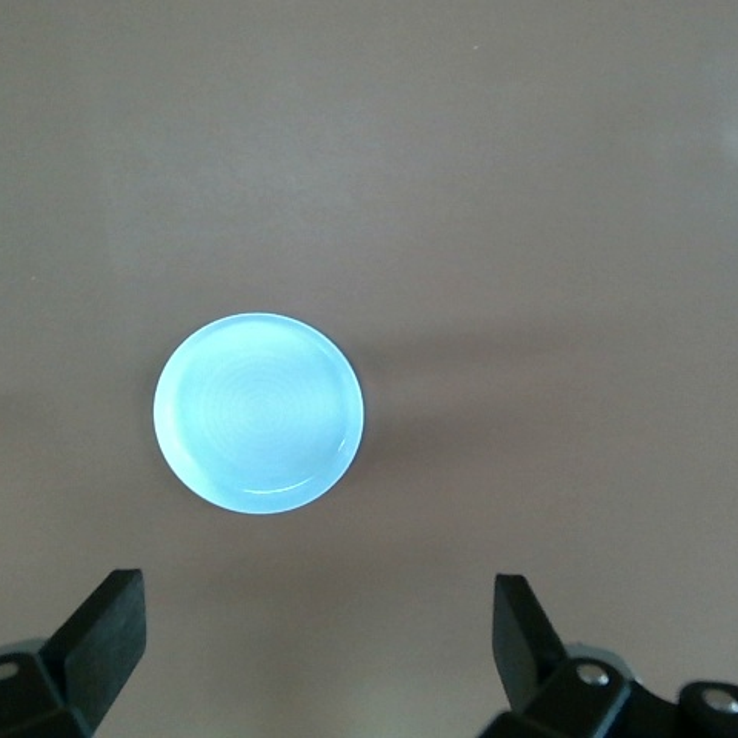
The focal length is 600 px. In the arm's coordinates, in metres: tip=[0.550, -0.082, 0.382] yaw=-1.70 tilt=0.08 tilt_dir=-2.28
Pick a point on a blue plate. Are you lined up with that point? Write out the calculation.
Blue plate: at (257, 414)
Where the gripper would land: (321, 371)
Offset right in the picture ≈ -0.058 m
Offset up in the picture ≈ -0.039 m
Picture right, in the arm's axes = (cos(yaw), sin(yaw)) = (cos(-1.70), sin(-1.70)) = (-0.129, -0.992)
Picture up, in the arm's axes = (-sin(yaw), cos(yaw)) = (0.992, -0.129)
Move = offset right × picture right + offset up × picture up = -0.058 × (-0.129, -0.992) + (-0.039) × (0.992, -0.129) = (-0.031, 0.063) m
Goal = tip + move = (0.550, -0.082) + (-0.031, 0.063) = (0.519, -0.019) m
Distance to move = √((-0.031)² + 0.063²) = 0.070 m
Lined up (within 0.02 m)? 0.070 ≥ 0.02, so no
